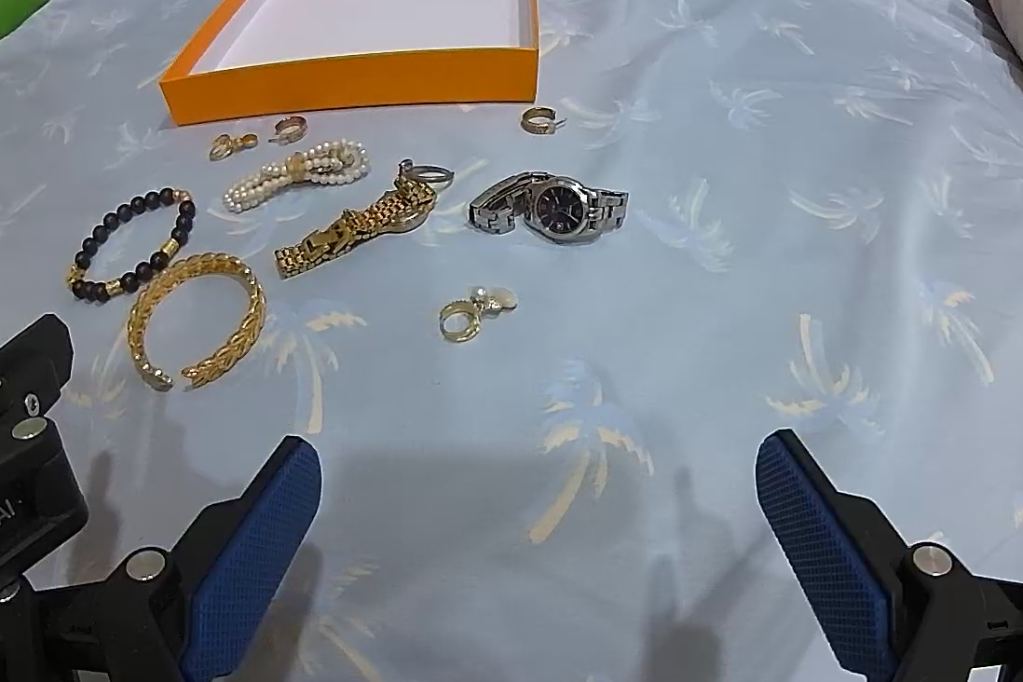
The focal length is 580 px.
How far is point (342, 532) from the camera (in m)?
0.150
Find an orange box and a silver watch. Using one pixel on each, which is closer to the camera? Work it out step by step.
Orange box: pixel (399, 16), depth ≈ 34.1 cm
Silver watch: pixel (554, 205), depth ≈ 21.8 cm
Depths: 21.8 < 34.1
Closer: silver watch
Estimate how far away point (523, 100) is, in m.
0.279
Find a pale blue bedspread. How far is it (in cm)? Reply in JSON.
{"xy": [538, 642], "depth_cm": 13.4}
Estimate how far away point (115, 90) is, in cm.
30.0
